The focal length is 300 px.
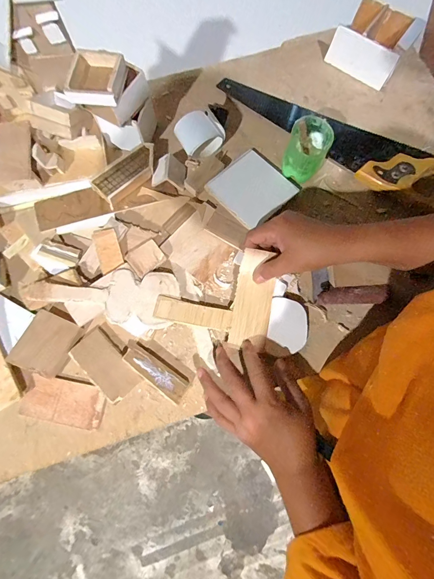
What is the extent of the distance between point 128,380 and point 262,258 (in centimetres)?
23.6

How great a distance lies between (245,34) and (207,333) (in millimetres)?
887

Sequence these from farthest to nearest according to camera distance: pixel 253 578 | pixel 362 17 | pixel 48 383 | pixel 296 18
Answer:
pixel 253 578
pixel 296 18
pixel 362 17
pixel 48 383

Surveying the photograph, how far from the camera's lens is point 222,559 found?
1059 millimetres

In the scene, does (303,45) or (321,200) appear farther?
(303,45)

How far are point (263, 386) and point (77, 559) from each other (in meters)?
1.228

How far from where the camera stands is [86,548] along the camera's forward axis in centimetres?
106.0

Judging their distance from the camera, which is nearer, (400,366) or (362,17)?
(400,366)

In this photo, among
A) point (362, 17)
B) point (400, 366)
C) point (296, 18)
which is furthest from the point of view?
point (296, 18)

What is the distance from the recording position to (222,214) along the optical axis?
0.436 metres

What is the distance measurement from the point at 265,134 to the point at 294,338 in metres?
0.332

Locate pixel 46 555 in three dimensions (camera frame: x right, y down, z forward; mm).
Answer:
(-603, 939, 1053)

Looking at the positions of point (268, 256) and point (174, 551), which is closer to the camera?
point (268, 256)

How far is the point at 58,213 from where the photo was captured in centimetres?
42.6

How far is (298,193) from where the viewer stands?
1.472 feet

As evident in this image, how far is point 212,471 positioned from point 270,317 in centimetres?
96.0

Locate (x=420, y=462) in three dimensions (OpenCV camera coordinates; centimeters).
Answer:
(14.0, 11.9, 20.5)

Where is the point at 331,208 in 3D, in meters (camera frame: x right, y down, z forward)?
(0.172, -0.123, 0.450)

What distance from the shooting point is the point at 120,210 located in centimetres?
43.7

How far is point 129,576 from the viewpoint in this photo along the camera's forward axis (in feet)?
3.427

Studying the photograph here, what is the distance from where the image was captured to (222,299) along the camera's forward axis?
1.359 feet

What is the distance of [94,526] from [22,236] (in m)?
1.152

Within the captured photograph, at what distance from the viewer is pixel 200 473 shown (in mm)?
1097
